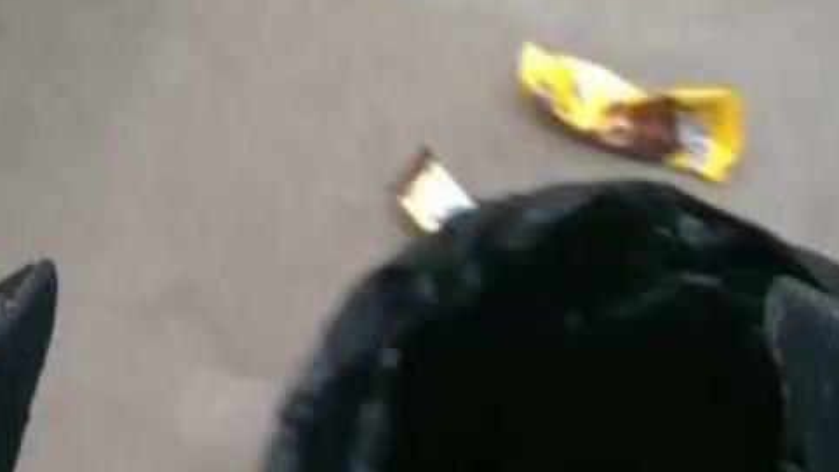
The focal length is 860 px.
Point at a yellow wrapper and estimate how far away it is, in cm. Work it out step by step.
Position in the image: (634, 110)
Edge pixels: (518, 88), (744, 140)
Apparent size = √((744 − 518)² + (140 − 88)²) = 232 px
Physical size ≈ 18.3 cm
Depth = focal length × physical size ÷ apparent size = 860 × 18.3 ÷ 232 = 67.8 cm
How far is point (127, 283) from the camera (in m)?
0.61
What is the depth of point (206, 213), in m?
0.65
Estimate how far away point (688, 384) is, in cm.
34.6
